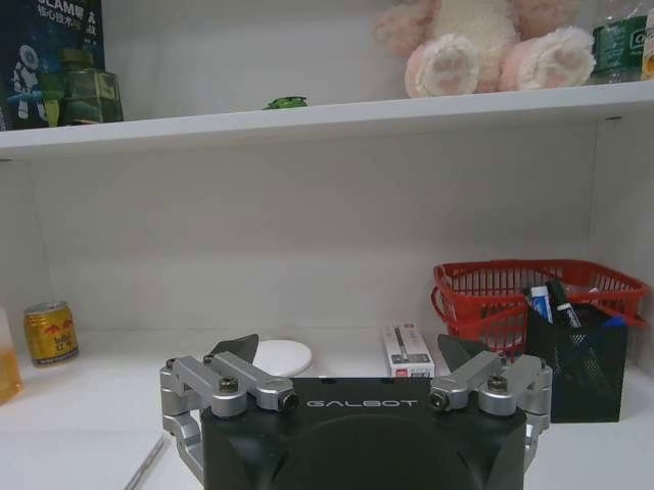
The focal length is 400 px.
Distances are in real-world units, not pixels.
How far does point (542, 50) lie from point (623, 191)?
0.26 m

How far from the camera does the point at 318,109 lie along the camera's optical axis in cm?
41.3

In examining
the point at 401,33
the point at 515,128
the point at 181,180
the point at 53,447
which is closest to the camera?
the point at 53,447

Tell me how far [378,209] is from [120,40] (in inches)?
19.96

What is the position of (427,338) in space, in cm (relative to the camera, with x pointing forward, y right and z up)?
(65.0, 16.0, -14.2)

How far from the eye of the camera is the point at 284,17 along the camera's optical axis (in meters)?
0.62

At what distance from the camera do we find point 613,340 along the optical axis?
0.40m

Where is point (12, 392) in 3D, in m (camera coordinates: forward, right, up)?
(0.541, -0.429, -0.193)

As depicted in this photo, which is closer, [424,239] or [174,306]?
[424,239]

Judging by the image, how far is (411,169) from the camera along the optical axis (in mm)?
645

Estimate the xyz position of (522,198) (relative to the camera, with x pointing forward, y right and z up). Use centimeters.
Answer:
(63.6, 30.8, 8.3)

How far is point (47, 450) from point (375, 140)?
1.892 ft

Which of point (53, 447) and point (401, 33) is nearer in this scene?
point (53, 447)

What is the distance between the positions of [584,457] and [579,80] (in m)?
0.37

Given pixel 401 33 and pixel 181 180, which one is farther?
pixel 181 180

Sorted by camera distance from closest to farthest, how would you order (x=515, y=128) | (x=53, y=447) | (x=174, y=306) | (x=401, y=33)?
1. (x=53, y=447)
2. (x=401, y=33)
3. (x=515, y=128)
4. (x=174, y=306)

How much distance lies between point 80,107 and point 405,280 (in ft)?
1.81

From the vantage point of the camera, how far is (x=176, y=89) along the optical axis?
65.9 cm

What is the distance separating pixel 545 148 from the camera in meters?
0.62

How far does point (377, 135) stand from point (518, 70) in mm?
214

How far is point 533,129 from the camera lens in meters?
0.61

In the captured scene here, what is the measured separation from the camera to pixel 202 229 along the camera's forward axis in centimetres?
70.4

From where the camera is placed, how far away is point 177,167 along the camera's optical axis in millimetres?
686
